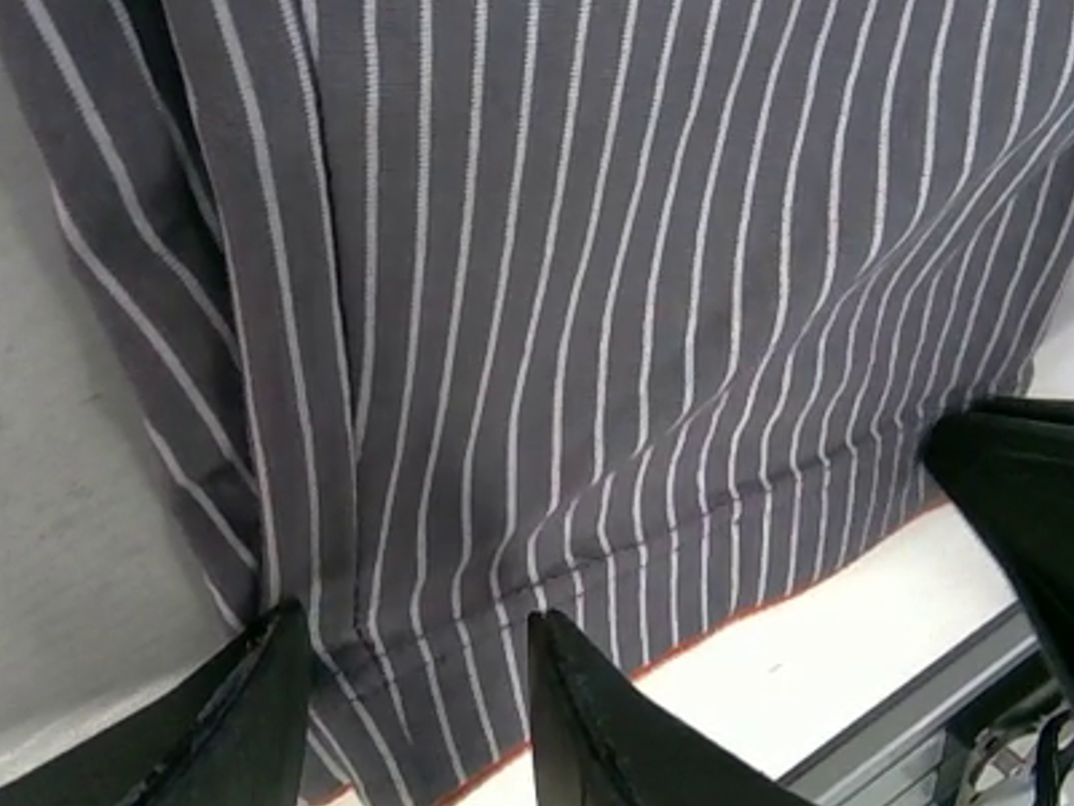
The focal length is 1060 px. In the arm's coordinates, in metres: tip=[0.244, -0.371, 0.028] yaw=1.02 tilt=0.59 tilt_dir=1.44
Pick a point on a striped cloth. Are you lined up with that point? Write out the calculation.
Striped cloth: at (553, 223)
Going straight down, the gripper lands at: (394, 593)
Gap right in the image ~ 0.022 m
Gap up in the image ~ 0.054 m
Image right, in the arm's axes = (cos(yaw), sin(yaw)) = (cos(1.02), sin(1.02)) = (0.523, 0.852)
Image up, in the arm's axes = (-sin(yaw), cos(yaw)) = (-0.852, 0.523)
Move = gap right * image right + gap up * image up = 0.022 * (0.523, 0.852) + 0.054 * (-0.852, 0.523) = (-0.035, 0.047) m
Goal = tip + move = (0.244, -0.371) + (-0.035, 0.047) = (0.209, -0.324) m
Distance to move = sqrt((-0.035)**2 + 0.047**2) = 0.059 m
Lined up (within 0.02 m)? 0.059 >= 0.02, so no
